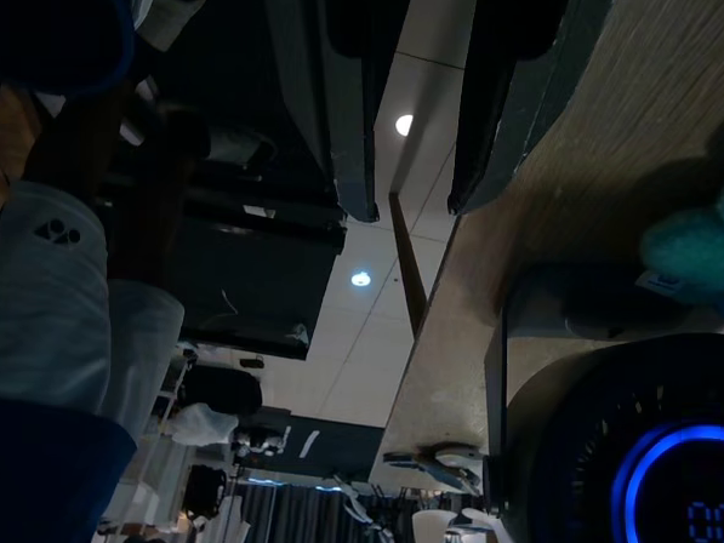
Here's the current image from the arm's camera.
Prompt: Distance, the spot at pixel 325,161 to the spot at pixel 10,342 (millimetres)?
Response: About 624mm

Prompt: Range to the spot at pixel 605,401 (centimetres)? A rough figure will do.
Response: About 19cm

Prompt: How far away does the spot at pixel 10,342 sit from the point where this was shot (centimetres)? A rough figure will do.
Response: About 56cm

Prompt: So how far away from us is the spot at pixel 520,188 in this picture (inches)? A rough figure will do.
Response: About 7in

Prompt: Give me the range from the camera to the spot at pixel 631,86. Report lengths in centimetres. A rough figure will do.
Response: About 14cm

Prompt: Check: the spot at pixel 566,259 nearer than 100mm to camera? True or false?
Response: False

